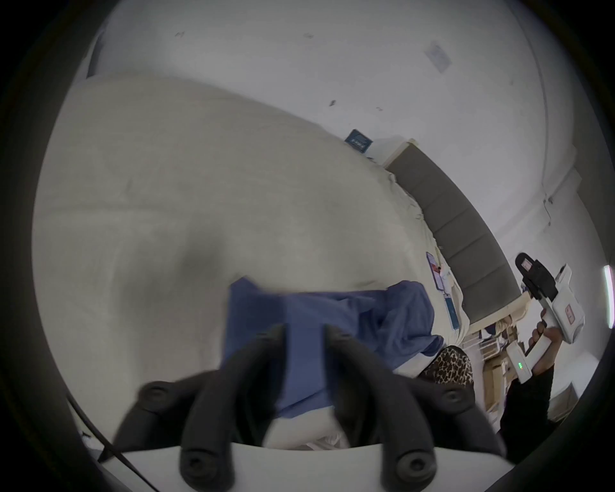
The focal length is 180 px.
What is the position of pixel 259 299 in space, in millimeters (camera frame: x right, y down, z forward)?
(-56, 62, 202)

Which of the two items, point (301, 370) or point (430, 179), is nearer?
point (301, 370)

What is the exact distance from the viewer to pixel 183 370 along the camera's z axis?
0.379ft

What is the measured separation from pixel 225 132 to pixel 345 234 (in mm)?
375

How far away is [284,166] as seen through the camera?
0.40 metres

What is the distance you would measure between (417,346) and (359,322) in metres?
0.14

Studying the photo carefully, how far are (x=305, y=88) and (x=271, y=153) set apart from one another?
0.72m

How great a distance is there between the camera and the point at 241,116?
459mm

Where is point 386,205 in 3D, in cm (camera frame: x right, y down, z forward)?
(30.7, -15.9, 65.6)

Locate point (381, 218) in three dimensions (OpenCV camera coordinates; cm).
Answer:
(23.3, -8.9, 54.9)

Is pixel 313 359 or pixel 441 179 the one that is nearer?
pixel 313 359

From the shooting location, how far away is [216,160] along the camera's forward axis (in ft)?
0.94

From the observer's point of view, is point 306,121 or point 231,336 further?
point 306,121

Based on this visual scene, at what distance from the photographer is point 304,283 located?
0.842 feet

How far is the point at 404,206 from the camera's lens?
80.2 centimetres

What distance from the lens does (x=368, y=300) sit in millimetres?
274

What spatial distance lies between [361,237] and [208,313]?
352mm

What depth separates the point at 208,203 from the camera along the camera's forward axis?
231 millimetres

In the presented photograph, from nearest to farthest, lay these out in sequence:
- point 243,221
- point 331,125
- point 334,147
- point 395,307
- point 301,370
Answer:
1. point 301,370
2. point 243,221
3. point 395,307
4. point 334,147
5. point 331,125

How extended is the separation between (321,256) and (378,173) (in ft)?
2.73

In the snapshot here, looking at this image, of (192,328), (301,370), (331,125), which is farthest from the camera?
(331,125)

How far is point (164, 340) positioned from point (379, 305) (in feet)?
0.99

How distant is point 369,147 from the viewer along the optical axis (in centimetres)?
111.1
